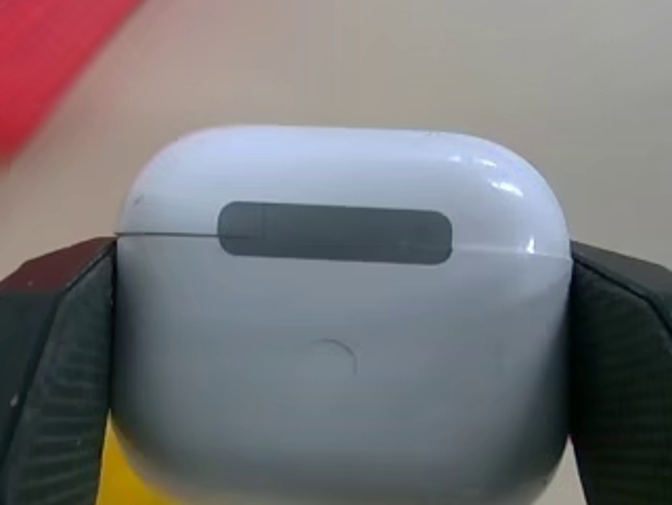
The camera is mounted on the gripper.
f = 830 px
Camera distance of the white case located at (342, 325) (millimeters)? 88mm.
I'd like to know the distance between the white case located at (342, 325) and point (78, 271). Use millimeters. 28mm.
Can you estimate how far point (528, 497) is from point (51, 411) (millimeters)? 51mm.
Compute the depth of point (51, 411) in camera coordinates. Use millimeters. 69mm.
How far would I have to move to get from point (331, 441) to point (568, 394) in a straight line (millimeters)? 27mm.
